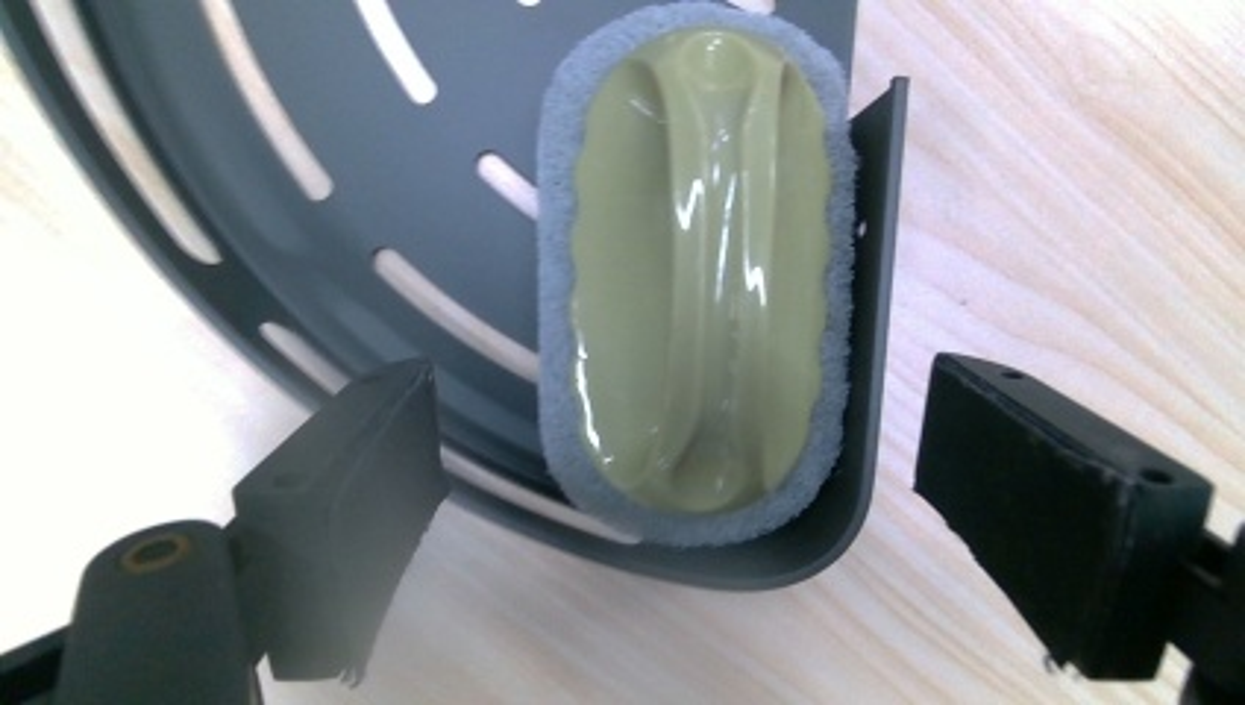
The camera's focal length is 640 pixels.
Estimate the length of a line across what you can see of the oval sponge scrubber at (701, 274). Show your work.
True size ≈ 7.7 cm
Endpoints: (541, 274), (850, 274)
Apparent size = 850 - 541 = 309 px
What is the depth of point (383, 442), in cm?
7.9
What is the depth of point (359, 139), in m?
0.18
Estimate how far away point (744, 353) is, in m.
0.14
